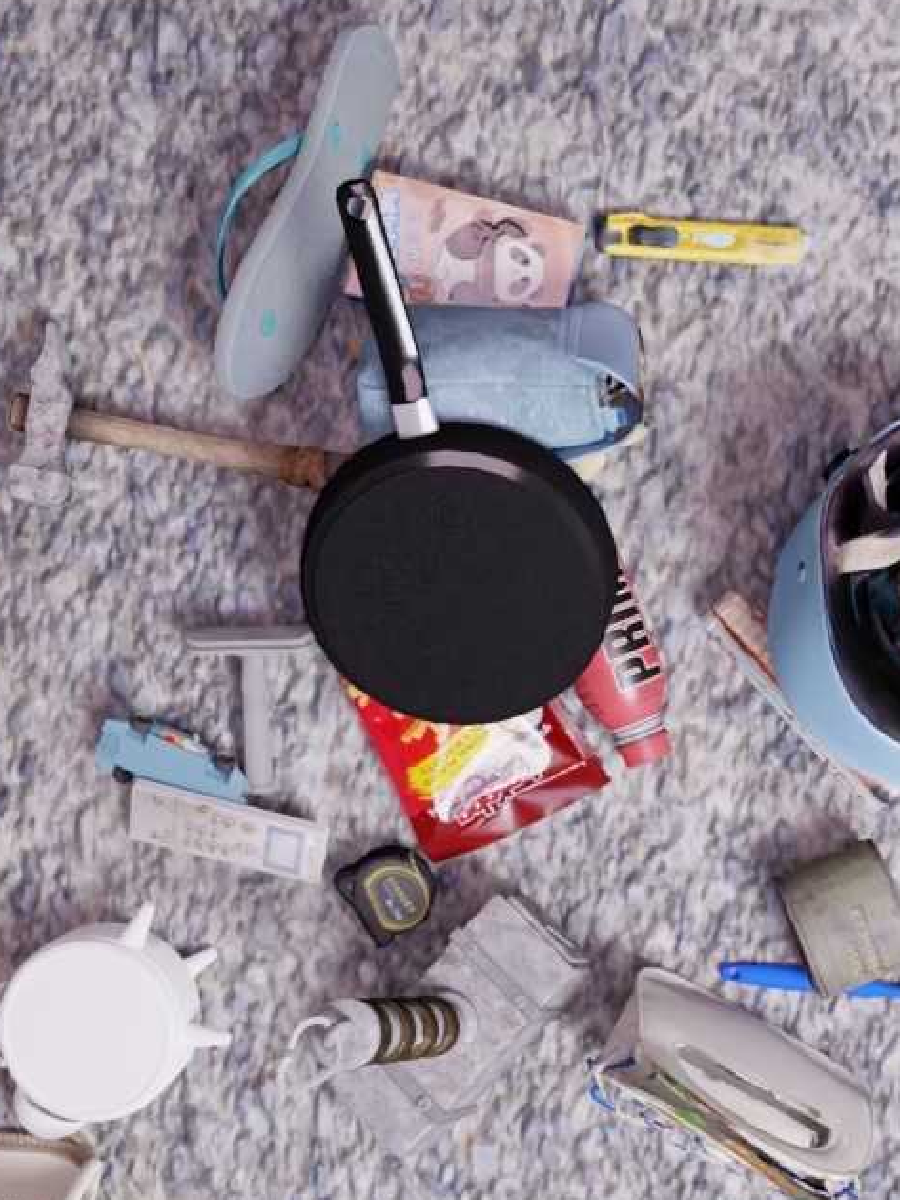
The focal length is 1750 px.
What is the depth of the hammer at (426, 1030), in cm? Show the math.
Edges: (294, 1095), (552, 924)
Actual size across the view ≈ 18.8 cm
Size in pixels = √((552 - 294)² + (1095 - 924)²) = 310 px
Distance = focal length × actual size / size in pixels = 1750 × 18.8 / 310 = 106.1 cm
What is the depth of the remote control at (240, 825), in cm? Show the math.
Edges: (128, 807), (326, 855)
Actual size across the view ≈ 13.9 cm
Size in pixels = √((326 - 128)² + (855 - 807)²) = 204 px
Distance = focal length × actual size / size in pixels = 1750 × 13.9 / 204 = 119.2 cm
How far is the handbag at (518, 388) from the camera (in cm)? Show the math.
Edges: (356, 395), (644, 391)
Actual size across the view ≈ 18.7 cm
Size in pixels = √((644 - 356)² + (395 - 391)²) = 288 px
Distance = focal length × actual size / size in pixels = 1750 × 18.7 / 288 = 113.6 cm
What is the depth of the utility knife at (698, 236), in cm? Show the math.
Edges: (592, 231), (805, 247)
Actual size across the view ≈ 14.8 cm
Size in pixels = √((805 - 592)² + (247 - 231)²) = 214 px
Distance = focal length × actual size / size in pixels = 1750 × 14.8 / 214 = 121.0 cm
